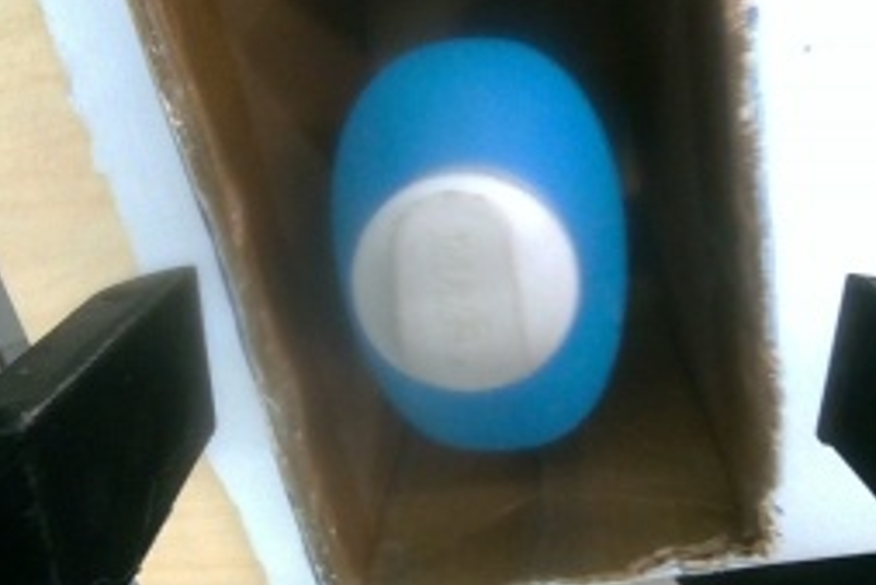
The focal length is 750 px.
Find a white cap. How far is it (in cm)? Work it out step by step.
Pixel: (469, 257)
Edge pixels: (354, 282), (576, 282)
Apparent size = 576 − 354 = 222 px
Actual size ≈ 3.1 cm
Distance from the camera = focal length × actual size / apparent size = 750 × 3.1 / 222 = 10.5 cm
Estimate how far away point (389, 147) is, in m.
0.121
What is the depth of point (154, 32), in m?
0.128
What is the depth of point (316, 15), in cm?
21.7
